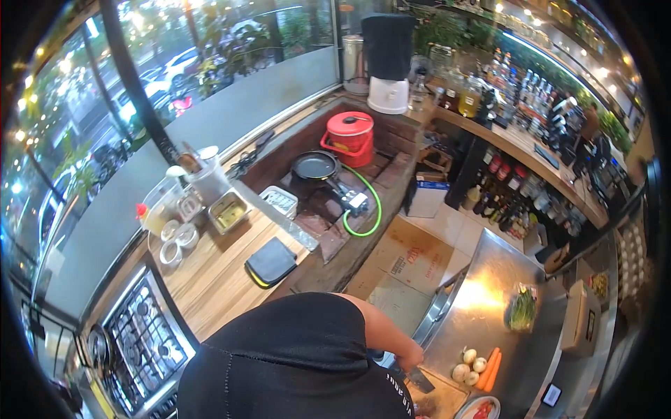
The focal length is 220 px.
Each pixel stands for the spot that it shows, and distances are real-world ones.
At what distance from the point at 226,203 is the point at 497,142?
68.36 inches

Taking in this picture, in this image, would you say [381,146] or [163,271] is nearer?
[163,271]

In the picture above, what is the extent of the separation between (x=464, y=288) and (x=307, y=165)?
0.97 m

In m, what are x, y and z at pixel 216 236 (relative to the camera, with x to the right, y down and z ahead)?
(-0.464, 0.111, 0.779)

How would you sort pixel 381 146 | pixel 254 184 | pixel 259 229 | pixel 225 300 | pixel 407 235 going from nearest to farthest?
pixel 225 300
pixel 259 229
pixel 254 184
pixel 381 146
pixel 407 235

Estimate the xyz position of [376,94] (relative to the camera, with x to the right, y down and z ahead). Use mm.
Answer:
(281, -711, 1188)

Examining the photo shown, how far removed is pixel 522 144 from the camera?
108.2 centimetres

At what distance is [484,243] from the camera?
0.82 m

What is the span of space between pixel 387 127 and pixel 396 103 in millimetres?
196

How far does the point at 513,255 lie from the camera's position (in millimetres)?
777

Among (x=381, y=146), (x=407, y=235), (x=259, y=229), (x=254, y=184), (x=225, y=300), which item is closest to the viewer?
(x=225, y=300)

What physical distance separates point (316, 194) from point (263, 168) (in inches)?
13.11

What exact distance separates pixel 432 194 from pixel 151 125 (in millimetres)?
1919

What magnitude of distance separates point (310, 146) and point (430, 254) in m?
1.26

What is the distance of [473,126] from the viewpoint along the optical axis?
117.6cm

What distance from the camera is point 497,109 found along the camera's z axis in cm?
118.8

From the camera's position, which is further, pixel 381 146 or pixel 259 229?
pixel 381 146

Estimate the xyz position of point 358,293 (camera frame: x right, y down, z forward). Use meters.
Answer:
(0.194, 0.605, 1.458)

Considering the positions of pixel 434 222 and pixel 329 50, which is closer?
pixel 329 50

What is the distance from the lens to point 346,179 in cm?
123.3

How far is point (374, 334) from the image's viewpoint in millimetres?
384

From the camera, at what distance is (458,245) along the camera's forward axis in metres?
1.59

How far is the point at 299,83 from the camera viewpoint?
117.9cm
